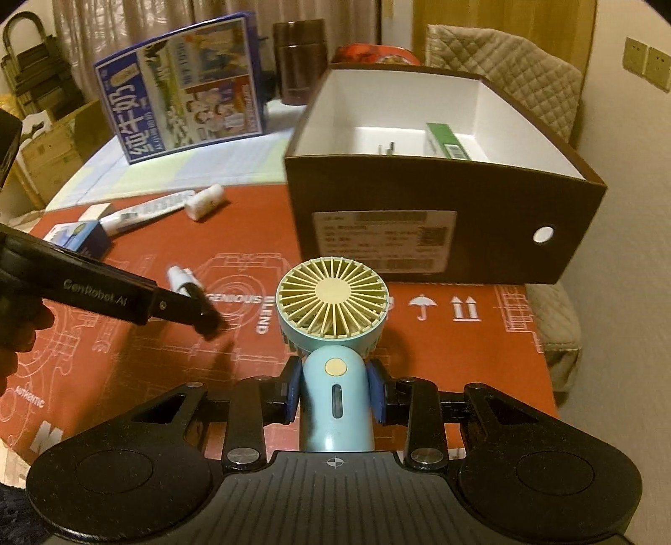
<question>distance from camera to point (293, 189)?
[A] 20.0 centimetres [B] 43.4 centimetres [C] 29.4 centimetres [D] 13.6 centimetres</question>
<answer>A</answer>
<question>distance from camera to point (526, 95)?
[A] 98.5 centimetres [B] 53.5 centimetres</question>
<answer>B</answer>
<question>distance from camera to the little blue fan located at (334, 308)?
[A] 52.6 centimetres [B] 21.8 centimetres [C] 14.0 centimetres [D] 33.9 centimetres</question>
<answer>C</answer>
<question>distance from camera to the brown box located at (440, 218)?
[A] 10.2 centimetres [B] 14.6 centimetres [C] 7.2 centimetres [D] 20.8 centimetres</question>
<answer>D</answer>
<question>distance from camera to point (243, 363)?
[A] 38.5 centimetres [B] 66.2 centimetres [C] 113.6 centimetres [D] 22.4 centimetres</question>
<answer>D</answer>
<question>distance from camera to point (97, 162)?
[A] 363.4 centimetres [B] 189.9 centimetres [C] 51.9 centimetres [D] 99.3 centimetres</question>
<answer>C</answer>
